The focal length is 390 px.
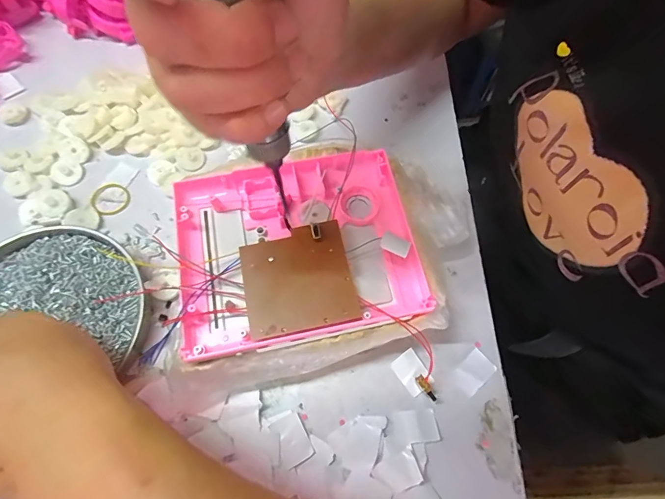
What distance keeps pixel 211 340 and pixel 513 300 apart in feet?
0.807

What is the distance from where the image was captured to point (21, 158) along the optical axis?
347 millimetres

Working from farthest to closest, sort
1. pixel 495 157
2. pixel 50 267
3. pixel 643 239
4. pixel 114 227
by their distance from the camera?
pixel 495 157, pixel 114 227, pixel 50 267, pixel 643 239

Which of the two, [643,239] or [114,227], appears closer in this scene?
[643,239]

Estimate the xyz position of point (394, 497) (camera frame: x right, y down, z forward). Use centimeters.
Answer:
(4.0, 15.8, 24.9)

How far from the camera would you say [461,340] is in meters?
0.294

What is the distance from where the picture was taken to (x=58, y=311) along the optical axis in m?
0.286

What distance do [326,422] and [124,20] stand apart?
41.6 centimetres

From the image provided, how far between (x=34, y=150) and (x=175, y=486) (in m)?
0.332

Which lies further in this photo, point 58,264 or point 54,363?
point 58,264

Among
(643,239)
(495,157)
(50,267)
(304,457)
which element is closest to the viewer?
(643,239)

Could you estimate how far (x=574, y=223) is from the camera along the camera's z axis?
0.212 meters

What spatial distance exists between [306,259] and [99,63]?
1.007 ft

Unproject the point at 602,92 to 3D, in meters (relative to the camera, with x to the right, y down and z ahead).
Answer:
(0.134, -0.078, 0.191)

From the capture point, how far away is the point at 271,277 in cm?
27.0

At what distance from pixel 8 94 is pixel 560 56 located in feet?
1.513

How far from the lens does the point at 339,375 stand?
28.4 centimetres

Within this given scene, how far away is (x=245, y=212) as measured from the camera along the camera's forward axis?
0.299m

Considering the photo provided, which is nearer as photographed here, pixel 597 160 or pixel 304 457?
pixel 597 160

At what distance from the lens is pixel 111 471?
14.9cm

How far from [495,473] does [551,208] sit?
17.8 cm

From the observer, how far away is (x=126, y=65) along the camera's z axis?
0.393 metres

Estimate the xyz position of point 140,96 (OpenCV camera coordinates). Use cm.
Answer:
(-17.5, -14.0, 36.6)
